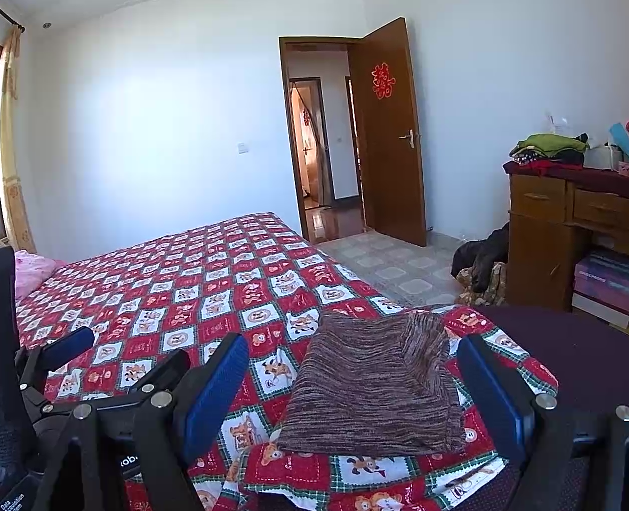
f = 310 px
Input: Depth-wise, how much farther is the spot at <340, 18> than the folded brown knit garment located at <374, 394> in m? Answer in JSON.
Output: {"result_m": 2.099}
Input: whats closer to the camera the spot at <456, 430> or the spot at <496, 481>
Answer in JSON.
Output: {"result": "spot at <496, 481>"}
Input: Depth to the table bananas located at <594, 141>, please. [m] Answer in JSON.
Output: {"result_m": null}
